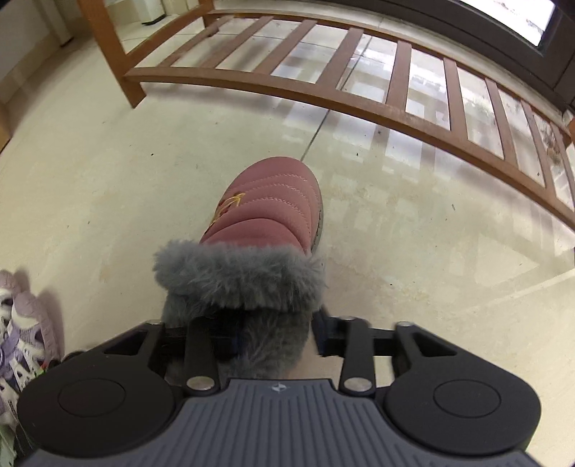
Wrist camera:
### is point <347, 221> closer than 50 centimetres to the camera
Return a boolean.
True

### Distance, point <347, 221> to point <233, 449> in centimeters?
20.9 centimetres

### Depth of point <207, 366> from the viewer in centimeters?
6.3 centimetres

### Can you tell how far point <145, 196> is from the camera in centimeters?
24.8 centimetres

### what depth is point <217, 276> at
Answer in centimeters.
9.3 centimetres

